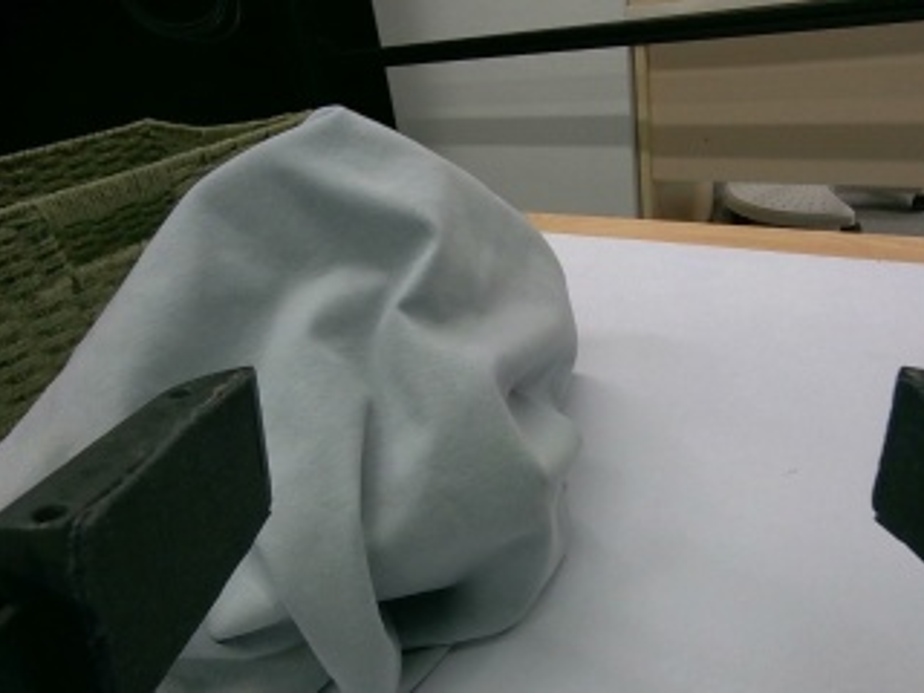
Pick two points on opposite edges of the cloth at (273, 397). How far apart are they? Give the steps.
Actual span ≈ 16.2 cm
Edges: (124, 286), (535, 594)
Apparent span = √((535 - 124)² + (594 - 286)²) = 514 px
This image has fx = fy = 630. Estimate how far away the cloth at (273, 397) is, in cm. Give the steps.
Depth = focal length · actual span / apparent span = 630 · 16.2 / 514 = 19.9 cm
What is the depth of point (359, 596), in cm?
16.6
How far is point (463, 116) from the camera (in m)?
1.701
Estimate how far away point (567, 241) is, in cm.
50.6
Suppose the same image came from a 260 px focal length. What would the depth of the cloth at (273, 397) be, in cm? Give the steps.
Depth = focal length · actual span / apparent span = 260 · 16.2 / 514 = 8.2 cm
